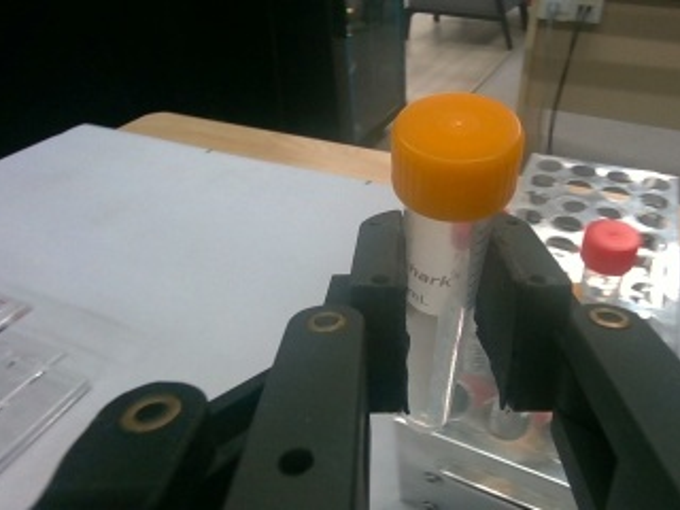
Input: Say the depth of the red cap at (608, 249). (in cm) A rough figure will do.
Output: ~16 cm.
Input: How wide is the red cap at (608, 249), for grasping purposes, in cm? A rough figure will do.
Output: ~2 cm.
Input: What's the depth to the orange-capped tube at (455, 130), in cm? A rough figure will do.
Output: ~6 cm.
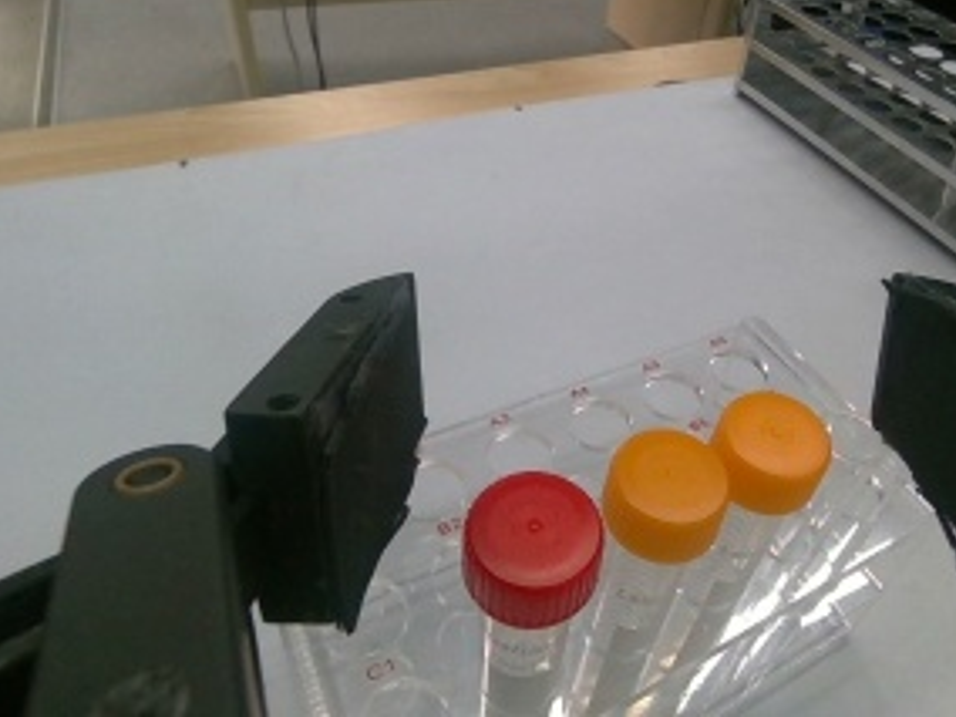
Input: Say the depth of the orange cap at (668, 483). (in cm) A rough figure will do.
Output: ~12 cm.
Input: How wide is the orange cap at (668, 483), for grasping purposes, in cm? A rough figure will do.
Output: ~2 cm.
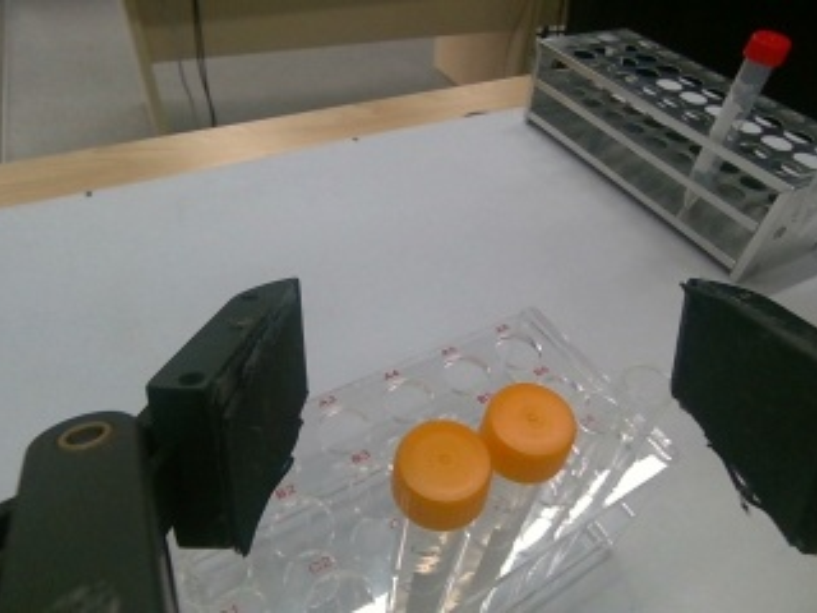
Input: Say the depth of the orange cap at (529, 422). (in cm) A rough figure will do.
Output: ~12 cm.
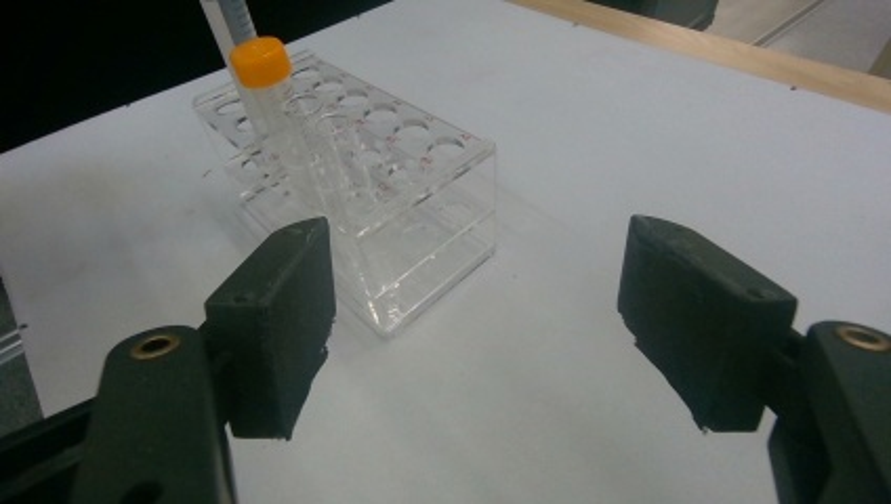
Input: Say the depth of the orange cap at (261, 64). (in cm) A rough figure will do.
Output: ~17 cm.
